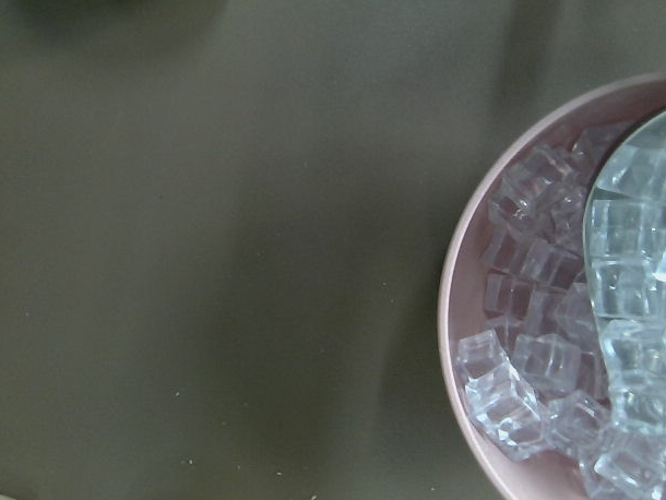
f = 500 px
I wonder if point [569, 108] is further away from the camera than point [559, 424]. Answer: No
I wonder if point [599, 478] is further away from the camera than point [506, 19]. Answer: No
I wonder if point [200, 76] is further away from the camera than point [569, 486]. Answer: Yes
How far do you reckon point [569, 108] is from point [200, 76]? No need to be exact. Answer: 8in
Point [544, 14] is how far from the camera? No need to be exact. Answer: 12in
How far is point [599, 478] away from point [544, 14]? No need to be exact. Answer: 10in
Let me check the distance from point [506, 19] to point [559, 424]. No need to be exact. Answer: 9in
